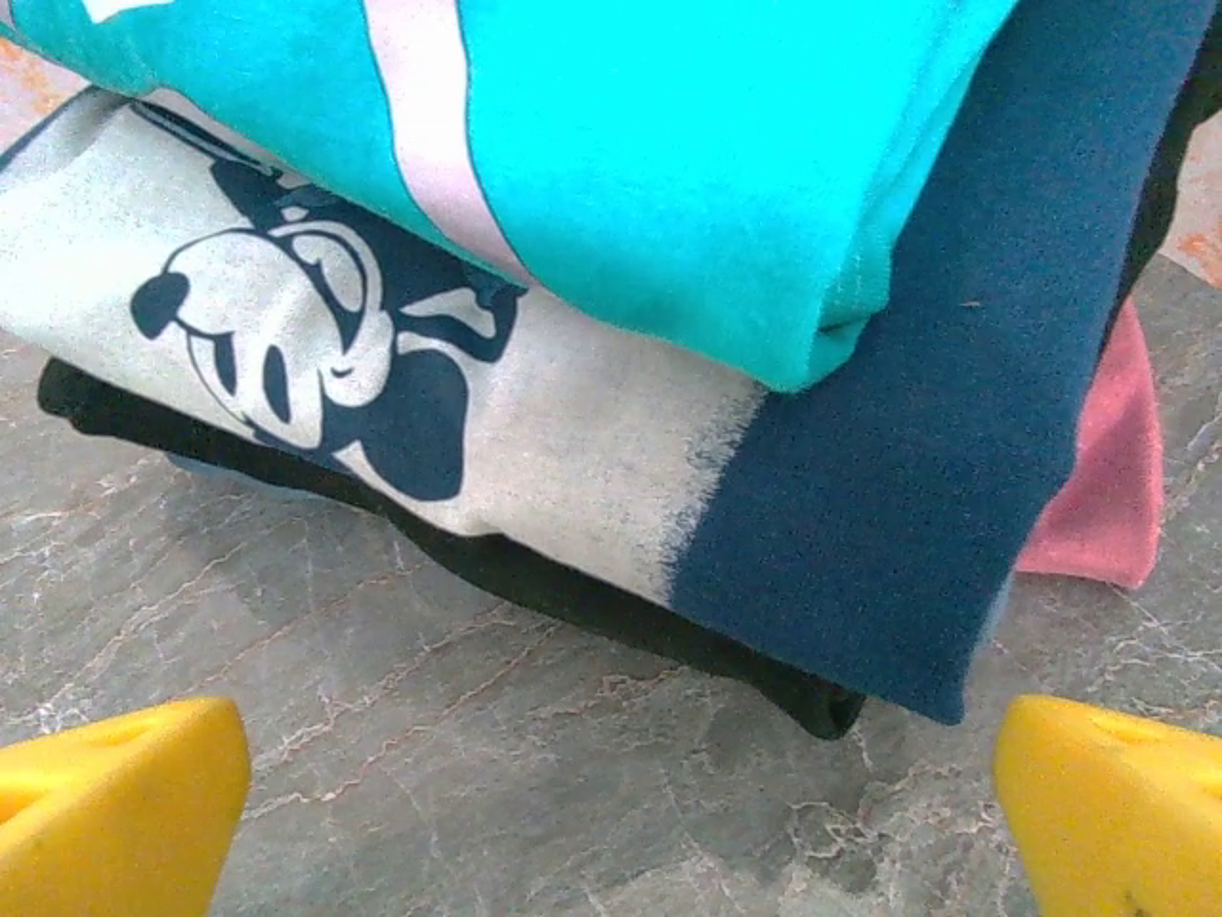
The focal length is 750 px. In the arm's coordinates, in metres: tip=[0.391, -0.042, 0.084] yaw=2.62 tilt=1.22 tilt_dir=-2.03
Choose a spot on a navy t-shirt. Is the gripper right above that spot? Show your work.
Navy t-shirt: at (917, 459)
Going straight down, the gripper lands at: (678, 880)
Gap right in the picture ~ 0.041 m
Gap up in the picture ~ 0.026 m
Picture right, in the arm's axes = (cos(yaw), sin(yaw)) = (cos(2.62), sin(2.62)) = (-0.867, 0.498)
Picture up, in the arm's axes = (-sin(yaw), cos(yaw)) = (-0.498, -0.867)
Move = gap right * picture right + gap up * picture up = 0.041 * (-0.867, 0.498) + 0.026 * (-0.498, -0.867) = (-0.048, -0.002) m
Target = tip + move = (0.391, -0.042) + (-0.048, -0.002) = (0.343, -0.044) m
Distance to move = sqrt((-0.048)**2 + (-0.002)**2) = 0.048 m
Lined up (within 0.02 m)? 0.048 >= 0.02, so no
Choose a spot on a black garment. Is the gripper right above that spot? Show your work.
Black garment: at (573, 593)
Going straight down, the gripper lands at: (678, 880)
Gap right in the picture ~ -0.014 m
Gap up in the picture ~ 0.042 m
Picture right, in the arm's axes = (cos(yaw), sin(yaw)) = (cos(2.62), sin(2.62)) = (-0.867, 0.498)
Picture up, in the arm's axes = (-sin(yaw), cos(yaw)) = (-0.498, -0.867)
Move = gap right * picture right + gap up * picture up = -0.014 * (-0.867, 0.498) + 0.042 * (-0.498, -0.867) = (-0.009, -0.043) m
Target = tip + move = (0.391, -0.042) + (-0.009, -0.043) = (0.382, -0.085) m
Distance to move = sqrt((-0.009)**2 + (-0.043)**2) = 0.044 m
Lined up (within 0.02 m)? 0.044 >= 0.02, so no
